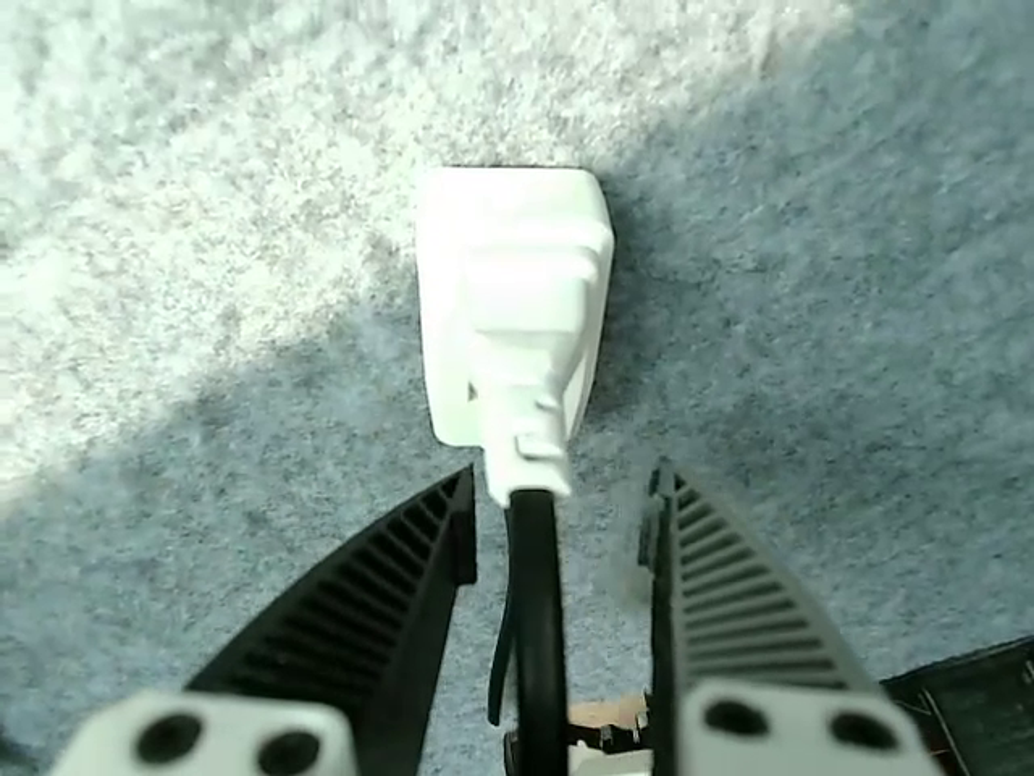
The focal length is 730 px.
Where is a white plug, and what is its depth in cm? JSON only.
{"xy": [514, 241], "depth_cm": 10.3}
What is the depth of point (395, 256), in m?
0.130
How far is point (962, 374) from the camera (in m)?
0.155
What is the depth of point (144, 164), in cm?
11.7
